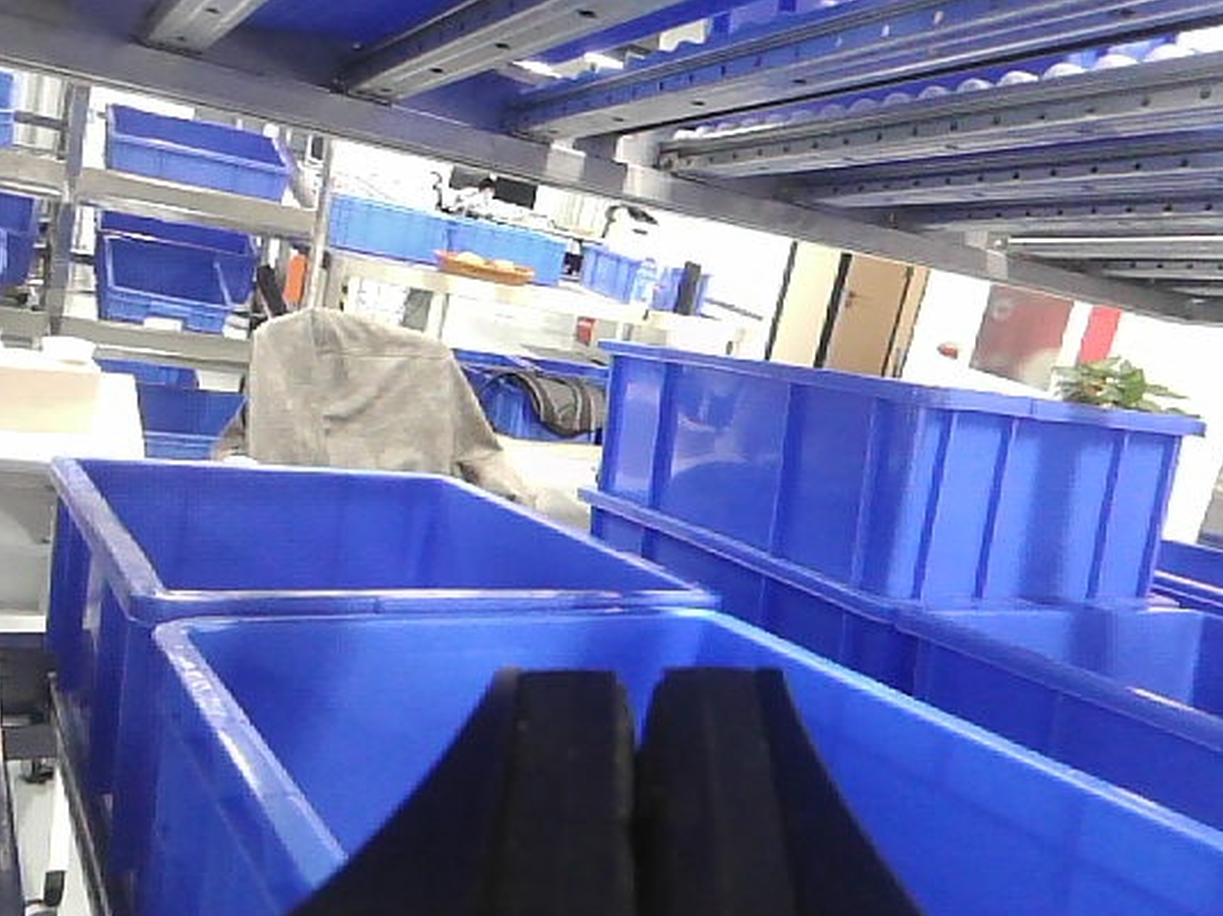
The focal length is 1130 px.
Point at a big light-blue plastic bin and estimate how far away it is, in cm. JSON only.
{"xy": [903, 491], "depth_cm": 84.7}
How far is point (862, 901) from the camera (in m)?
0.085
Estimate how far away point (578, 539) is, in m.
0.779
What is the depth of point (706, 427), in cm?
104.7
